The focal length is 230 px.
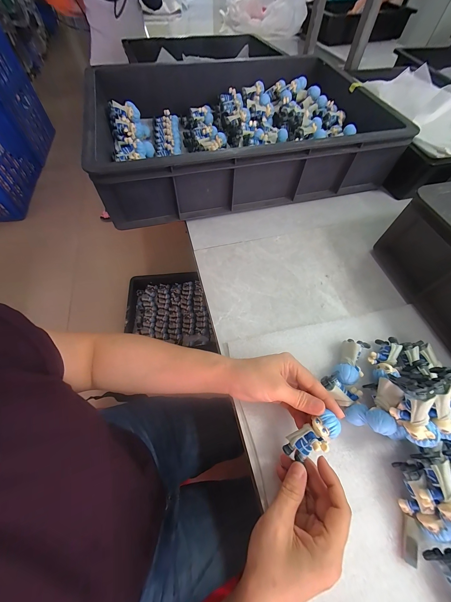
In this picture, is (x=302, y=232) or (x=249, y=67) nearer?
(x=302, y=232)

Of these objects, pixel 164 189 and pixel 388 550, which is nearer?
pixel 388 550

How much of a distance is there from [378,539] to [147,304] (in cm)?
110.5

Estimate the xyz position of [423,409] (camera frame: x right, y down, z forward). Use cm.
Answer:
(18.7, 10.2, 21.3)

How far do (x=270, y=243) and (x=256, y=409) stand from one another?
29.0cm

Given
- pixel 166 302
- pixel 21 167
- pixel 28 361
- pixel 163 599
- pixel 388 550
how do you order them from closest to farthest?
pixel 28 361 → pixel 388 550 → pixel 163 599 → pixel 166 302 → pixel 21 167

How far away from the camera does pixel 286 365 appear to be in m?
0.258

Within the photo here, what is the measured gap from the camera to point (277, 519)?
0.197 metres

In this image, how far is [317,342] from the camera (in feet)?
1.081

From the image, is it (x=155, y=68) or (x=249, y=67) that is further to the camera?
(x=249, y=67)

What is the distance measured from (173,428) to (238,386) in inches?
11.19

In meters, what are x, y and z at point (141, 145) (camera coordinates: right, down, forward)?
(-0.172, -0.319, 0.466)

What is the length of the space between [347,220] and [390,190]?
0.176m

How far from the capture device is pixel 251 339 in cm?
32.7

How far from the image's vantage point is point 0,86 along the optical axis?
1561 millimetres

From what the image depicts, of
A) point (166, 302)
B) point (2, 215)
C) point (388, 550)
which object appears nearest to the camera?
point (388, 550)

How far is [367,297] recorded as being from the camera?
1.262 ft

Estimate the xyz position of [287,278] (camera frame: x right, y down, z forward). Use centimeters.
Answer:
(10.7, -3.9, 39.2)

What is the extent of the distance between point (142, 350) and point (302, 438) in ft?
0.686

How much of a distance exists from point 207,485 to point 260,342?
0.370 m

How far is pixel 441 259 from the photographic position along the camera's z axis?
316 millimetres

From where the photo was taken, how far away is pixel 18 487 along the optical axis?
157mm

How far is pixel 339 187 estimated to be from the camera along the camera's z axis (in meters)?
0.490
